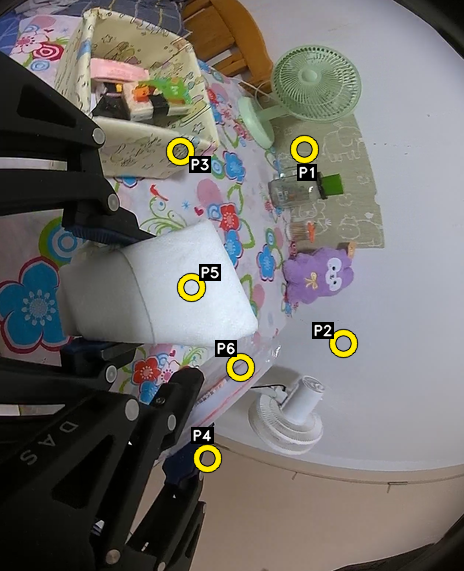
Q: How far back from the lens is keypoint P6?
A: 0.13 meters
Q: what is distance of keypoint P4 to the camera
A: 1.02 meters
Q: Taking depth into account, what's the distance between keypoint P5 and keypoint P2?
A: 0.75 meters
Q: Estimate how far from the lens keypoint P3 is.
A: 0.19 meters
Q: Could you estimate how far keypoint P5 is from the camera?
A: 0.10 meters
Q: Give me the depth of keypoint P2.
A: 0.70 meters
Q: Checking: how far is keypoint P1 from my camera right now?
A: 0.58 meters
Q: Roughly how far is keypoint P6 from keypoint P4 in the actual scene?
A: 1.29 meters
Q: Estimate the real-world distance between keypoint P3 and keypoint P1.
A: 0.55 meters
